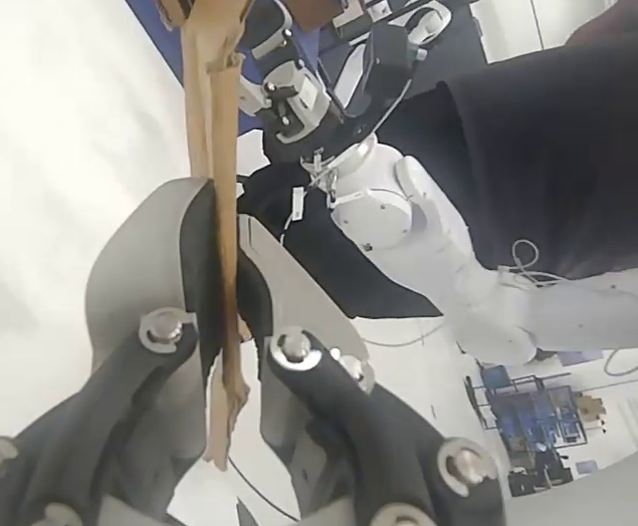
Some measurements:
The estimated depth of the spot at pixel (548, 292) from the camera is 68.4 cm.
In the real scene, the spot at pixel (15, 463) and the spot at pixel (24, 88) are separated by 38.2 cm, point to point.
Between the spot at pixel (132, 282) and the spot at pixel (24, 88), the one closer to the camera is the spot at pixel (132, 282).
